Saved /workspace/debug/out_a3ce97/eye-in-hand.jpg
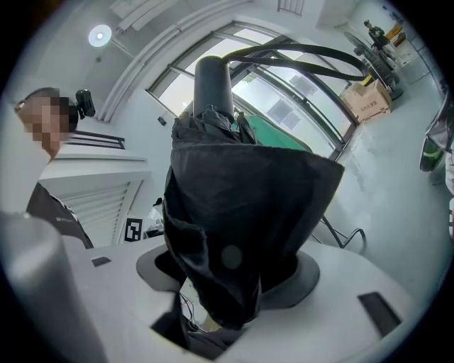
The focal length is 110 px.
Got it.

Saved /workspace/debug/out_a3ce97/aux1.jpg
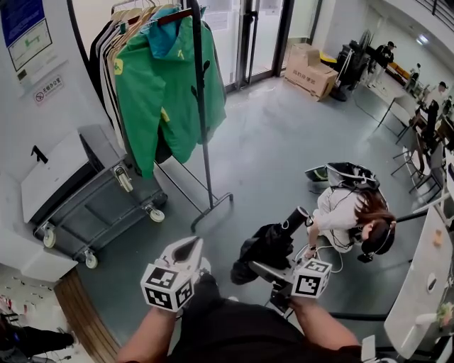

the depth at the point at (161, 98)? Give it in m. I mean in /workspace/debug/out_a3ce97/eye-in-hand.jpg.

2.01 m

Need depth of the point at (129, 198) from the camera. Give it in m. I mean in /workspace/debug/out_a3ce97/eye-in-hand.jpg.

1.95 m

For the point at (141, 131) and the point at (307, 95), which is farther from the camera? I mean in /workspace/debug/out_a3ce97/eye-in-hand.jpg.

the point at (141, 131)

